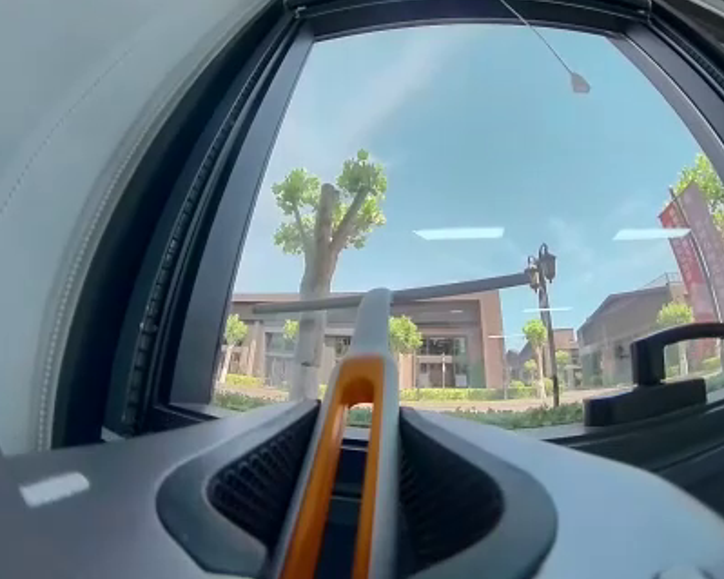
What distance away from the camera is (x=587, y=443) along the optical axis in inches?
5.02

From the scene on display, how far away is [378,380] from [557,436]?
149 mm

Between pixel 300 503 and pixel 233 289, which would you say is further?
pixel 233 289

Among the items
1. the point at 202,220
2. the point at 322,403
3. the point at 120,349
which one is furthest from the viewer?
the point at 202,220

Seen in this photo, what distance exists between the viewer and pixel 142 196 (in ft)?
0.723

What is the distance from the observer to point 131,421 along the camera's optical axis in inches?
6.65

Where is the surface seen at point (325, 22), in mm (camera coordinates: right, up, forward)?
(-78, 564, 435)

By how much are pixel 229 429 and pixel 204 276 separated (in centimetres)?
21.6

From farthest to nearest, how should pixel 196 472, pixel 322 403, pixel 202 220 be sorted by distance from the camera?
pixel 202 220, pixel 322 403, pixel 196 472

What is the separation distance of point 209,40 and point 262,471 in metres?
0.524

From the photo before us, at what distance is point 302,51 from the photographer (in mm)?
436

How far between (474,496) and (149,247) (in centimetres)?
29.2

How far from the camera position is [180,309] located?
8.81 inches

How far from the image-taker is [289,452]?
8.4 centimetres

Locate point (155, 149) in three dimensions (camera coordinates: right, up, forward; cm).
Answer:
(-22.8, 15.0, 23.9)

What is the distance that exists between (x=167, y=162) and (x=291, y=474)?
1.035 ft

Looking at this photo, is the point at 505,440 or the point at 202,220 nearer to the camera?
the point at 505,440

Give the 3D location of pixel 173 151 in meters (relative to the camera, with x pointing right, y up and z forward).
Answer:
(-0.210, 0.150, 0.249)

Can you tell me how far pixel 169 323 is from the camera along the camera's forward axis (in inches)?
8.45

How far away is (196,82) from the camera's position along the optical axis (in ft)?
0.917

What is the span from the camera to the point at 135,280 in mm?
209

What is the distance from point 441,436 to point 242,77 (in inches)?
18.40

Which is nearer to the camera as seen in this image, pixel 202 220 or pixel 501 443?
pixel 501 443
